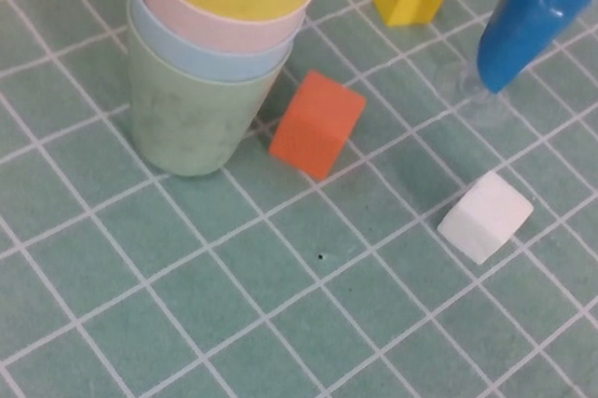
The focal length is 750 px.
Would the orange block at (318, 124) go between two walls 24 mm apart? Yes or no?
No.

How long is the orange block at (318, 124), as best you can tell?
5.0 cm end to end.

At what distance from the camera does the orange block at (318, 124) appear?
Looks like 40.9 cm.

